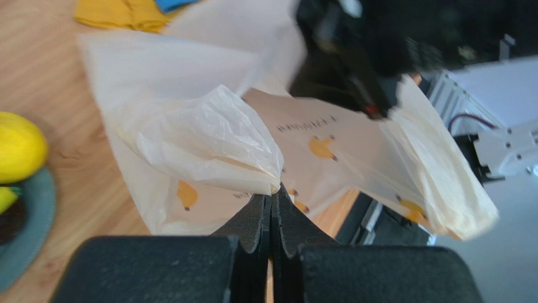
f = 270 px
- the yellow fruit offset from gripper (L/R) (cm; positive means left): +25.5
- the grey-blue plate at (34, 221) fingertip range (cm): 30.9
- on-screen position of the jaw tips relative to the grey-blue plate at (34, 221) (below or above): above
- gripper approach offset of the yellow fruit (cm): 9.5
